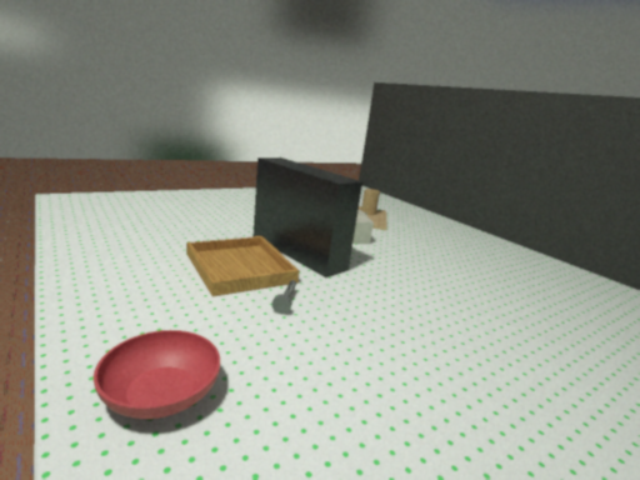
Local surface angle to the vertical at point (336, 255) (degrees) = 0
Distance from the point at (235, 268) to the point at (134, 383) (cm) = 29.0
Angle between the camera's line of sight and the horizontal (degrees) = 20
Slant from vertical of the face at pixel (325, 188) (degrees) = 1
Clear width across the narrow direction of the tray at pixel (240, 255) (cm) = 13.4
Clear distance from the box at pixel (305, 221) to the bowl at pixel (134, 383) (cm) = 28.9
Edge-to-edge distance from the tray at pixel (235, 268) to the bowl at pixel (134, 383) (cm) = 13.8
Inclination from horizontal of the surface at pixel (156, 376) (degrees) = 0
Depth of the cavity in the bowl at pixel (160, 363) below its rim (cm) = 3.0
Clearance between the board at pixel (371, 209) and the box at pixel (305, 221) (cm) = 22.4
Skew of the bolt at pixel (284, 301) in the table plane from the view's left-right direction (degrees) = 80
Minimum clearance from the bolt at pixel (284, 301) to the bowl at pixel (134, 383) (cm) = 13.6
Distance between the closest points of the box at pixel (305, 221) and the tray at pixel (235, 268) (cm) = 1.7
